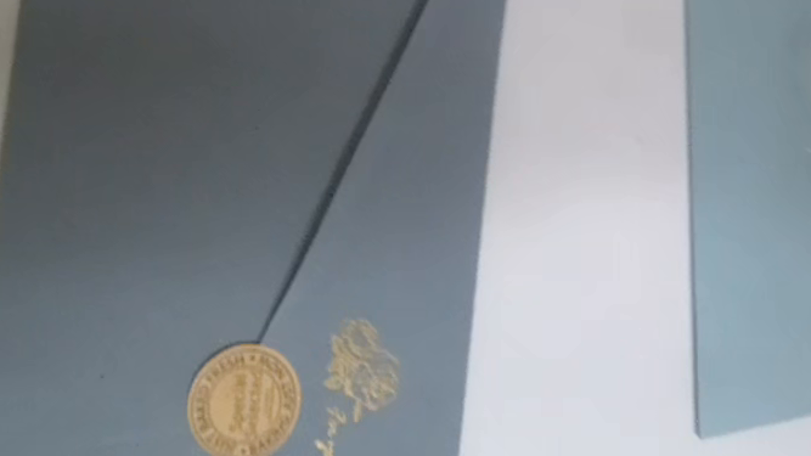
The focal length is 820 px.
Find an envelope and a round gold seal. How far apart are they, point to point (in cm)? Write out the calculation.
Envelope: pixel (255, 46), depth ≈ 18.7 cm
Round gold seal: pixel (248, 387), depth ≈ 18.8 cm
Offset in the image plane ≈ 7.3 cm
Depth offset = 18.8 - 18.7 = 0.1 cm
Distance = √(offset in the image plane² + depth offset²) = √(7.3² + 0.1²) = 7.3 cm
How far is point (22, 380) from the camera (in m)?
0.17
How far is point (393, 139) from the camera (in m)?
0.20
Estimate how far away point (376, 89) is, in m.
0.20
